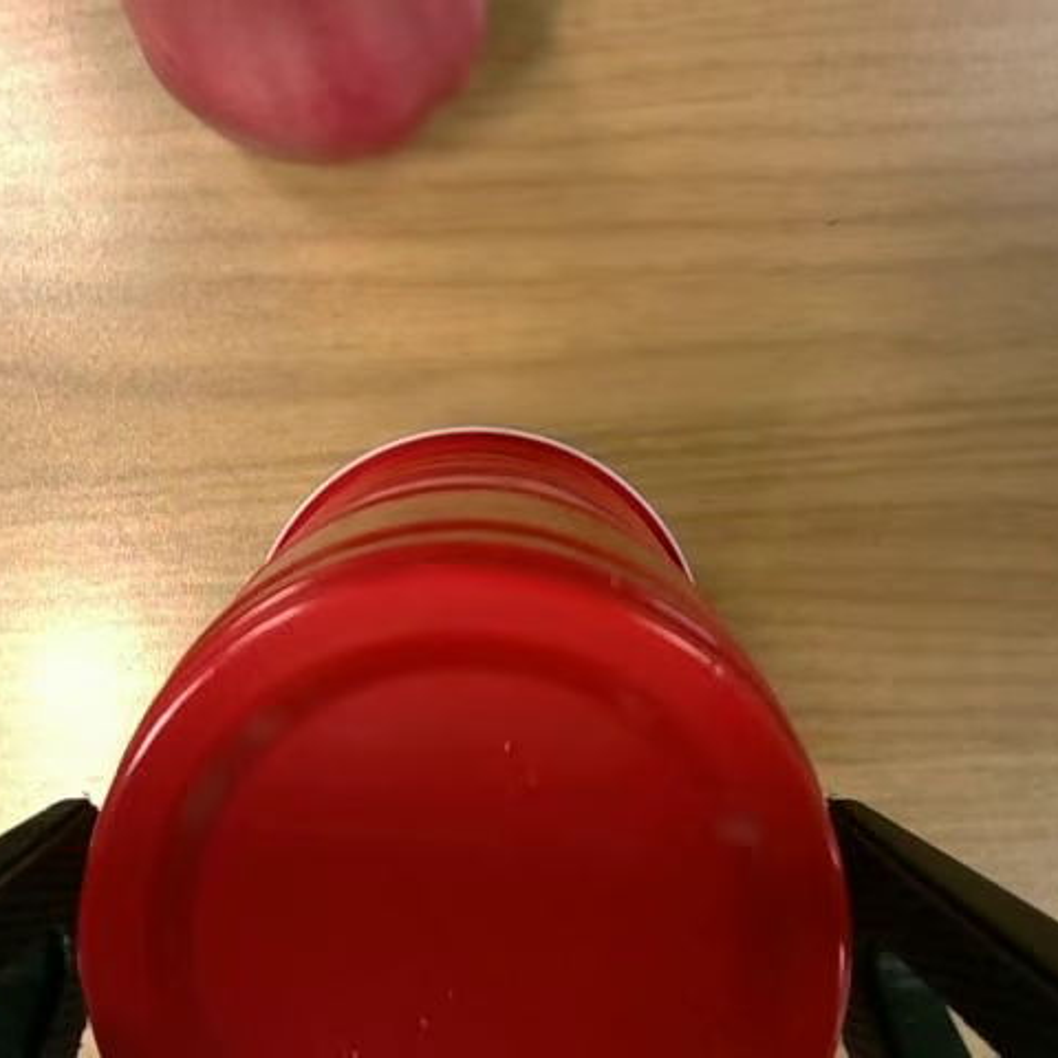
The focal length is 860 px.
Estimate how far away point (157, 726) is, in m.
0.071
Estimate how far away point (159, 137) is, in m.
0.179
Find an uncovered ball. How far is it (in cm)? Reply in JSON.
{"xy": [305, 67], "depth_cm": 13.7}
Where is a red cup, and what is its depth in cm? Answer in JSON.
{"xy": [470, 818], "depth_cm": 7.1}
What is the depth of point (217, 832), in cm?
7.2
